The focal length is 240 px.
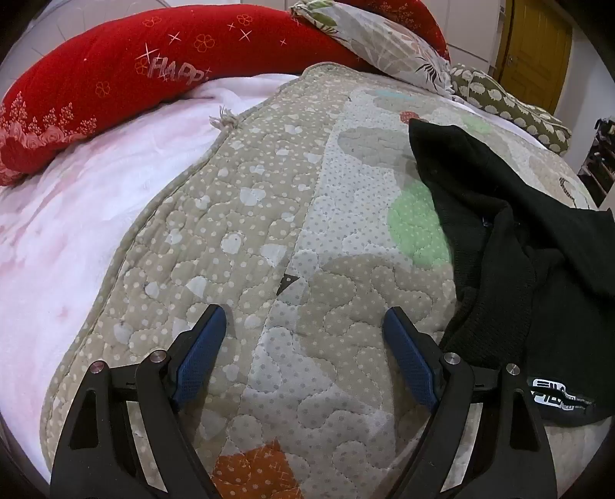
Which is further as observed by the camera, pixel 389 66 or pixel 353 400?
pixel 389 66

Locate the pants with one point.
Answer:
(511,250)

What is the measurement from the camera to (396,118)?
0.245 metres

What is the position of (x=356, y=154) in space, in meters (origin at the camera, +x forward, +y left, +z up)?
(0.188, -0.045, 0.082)

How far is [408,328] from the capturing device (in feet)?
0.288

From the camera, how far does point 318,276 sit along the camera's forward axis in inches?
4.72

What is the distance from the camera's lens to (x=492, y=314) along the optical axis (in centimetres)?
7.9

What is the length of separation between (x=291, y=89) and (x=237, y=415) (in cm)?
35.3

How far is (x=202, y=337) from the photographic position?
8.3 centimetres

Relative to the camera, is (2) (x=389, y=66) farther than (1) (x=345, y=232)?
Yes

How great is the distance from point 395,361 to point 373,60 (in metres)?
0.575

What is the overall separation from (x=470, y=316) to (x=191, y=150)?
255 mm

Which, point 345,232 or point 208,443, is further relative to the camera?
point 345,232

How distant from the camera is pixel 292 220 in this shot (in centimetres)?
14.2

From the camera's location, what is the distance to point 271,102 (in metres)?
0.235

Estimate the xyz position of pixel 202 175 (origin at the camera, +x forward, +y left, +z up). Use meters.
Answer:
(0.151, 0.072, 0.053)

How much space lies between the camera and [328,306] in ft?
0.361
